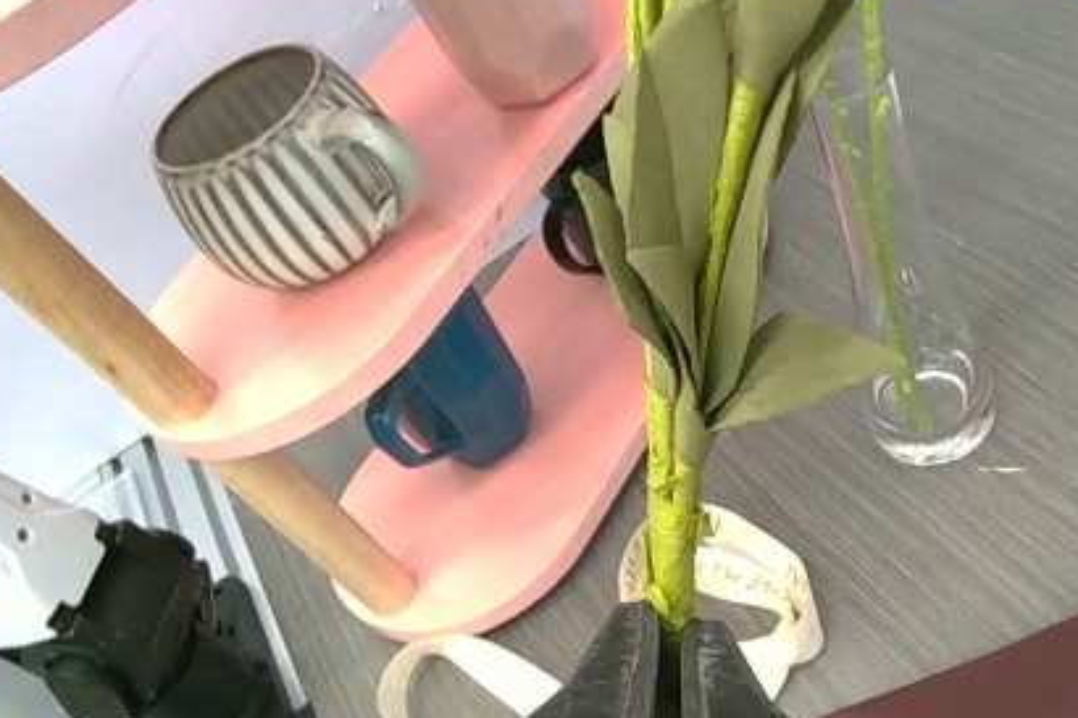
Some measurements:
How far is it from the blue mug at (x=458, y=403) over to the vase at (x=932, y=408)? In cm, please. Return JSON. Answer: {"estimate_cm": 25.1}
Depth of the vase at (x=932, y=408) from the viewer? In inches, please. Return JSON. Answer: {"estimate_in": 20.8}
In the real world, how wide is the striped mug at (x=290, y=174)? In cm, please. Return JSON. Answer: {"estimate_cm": 9.7}
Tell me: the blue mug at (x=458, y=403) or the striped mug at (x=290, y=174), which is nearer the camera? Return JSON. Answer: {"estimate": "striped mug"}
